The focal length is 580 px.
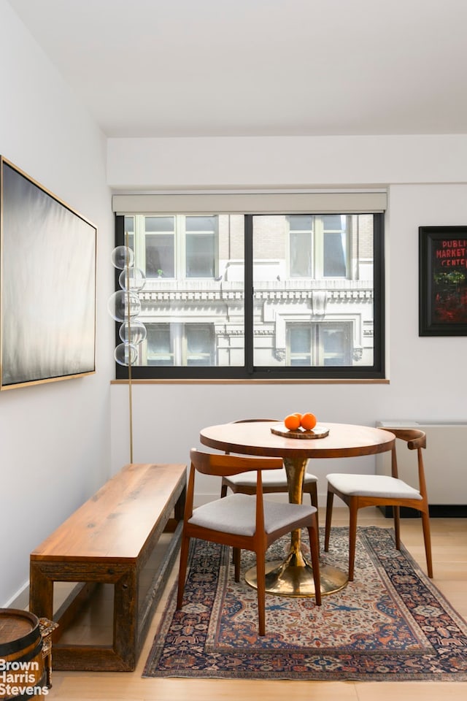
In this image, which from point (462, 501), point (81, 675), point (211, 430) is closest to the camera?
point (81, 675)

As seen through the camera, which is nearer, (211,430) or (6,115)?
(6,115)

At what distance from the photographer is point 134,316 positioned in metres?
4.23

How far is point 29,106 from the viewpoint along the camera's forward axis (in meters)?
2.81

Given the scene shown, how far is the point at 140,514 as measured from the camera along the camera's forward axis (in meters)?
2.70

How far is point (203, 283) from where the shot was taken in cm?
462

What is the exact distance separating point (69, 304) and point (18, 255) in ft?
2.34

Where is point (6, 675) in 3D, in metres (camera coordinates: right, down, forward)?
(-0.65, 0.92, 1.65)

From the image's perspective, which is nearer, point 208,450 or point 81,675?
point 81,675

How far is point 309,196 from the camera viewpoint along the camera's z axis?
4426 mm

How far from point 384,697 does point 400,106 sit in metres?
3.33

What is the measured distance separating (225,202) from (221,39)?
5.21 ft

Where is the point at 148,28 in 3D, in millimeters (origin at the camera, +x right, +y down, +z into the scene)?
(-409, -1549, 2799)

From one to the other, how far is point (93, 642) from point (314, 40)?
2.95 m

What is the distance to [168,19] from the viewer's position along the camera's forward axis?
107 inches

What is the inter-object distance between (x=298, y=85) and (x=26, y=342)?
7.10 ft

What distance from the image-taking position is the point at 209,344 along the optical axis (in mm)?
4617

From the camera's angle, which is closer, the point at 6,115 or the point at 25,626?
the point at 25,626

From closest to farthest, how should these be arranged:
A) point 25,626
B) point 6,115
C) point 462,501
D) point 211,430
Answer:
point 25,626, point 6,115, point 211,430, point 462,501

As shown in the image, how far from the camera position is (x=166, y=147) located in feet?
14.2

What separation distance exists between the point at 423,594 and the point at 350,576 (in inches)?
13.9

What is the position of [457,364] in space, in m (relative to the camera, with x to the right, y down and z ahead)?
(1.67, 0.11, 4.35)

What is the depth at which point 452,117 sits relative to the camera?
13.0ft
